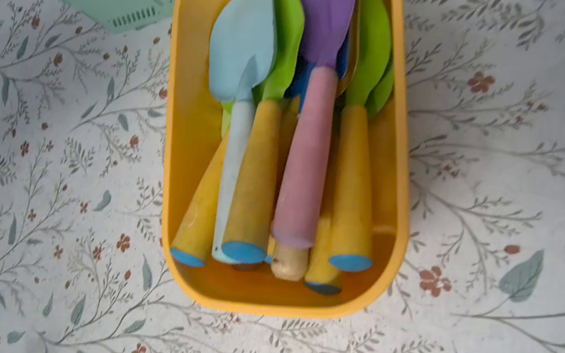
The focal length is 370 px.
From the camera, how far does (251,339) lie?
29.0 cm

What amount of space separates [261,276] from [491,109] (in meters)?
0.192

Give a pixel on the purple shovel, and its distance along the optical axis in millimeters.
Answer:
(318,6), 262 millimeters

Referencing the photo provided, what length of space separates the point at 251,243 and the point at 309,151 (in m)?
0.064

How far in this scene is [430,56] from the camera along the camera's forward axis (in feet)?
0.883

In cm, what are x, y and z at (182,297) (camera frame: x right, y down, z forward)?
(-8.8, 10.0, 32.5)

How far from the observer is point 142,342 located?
13.18 inches

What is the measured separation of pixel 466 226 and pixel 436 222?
1.8 cm

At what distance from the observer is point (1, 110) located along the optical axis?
0.495m

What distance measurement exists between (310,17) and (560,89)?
0.167 meters

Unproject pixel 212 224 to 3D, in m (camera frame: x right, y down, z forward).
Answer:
(-0.047, 0.031, 0.253)

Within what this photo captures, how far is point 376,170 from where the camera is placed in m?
0.263

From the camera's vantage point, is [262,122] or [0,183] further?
[0,183]

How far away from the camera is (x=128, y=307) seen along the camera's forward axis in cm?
34.9

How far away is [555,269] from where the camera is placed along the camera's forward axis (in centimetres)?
21.5

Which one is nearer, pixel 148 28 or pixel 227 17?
pixel 227 17

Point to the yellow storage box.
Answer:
(281, 302)

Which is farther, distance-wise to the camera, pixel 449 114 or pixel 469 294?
pixel 449 114

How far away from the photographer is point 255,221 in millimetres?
230
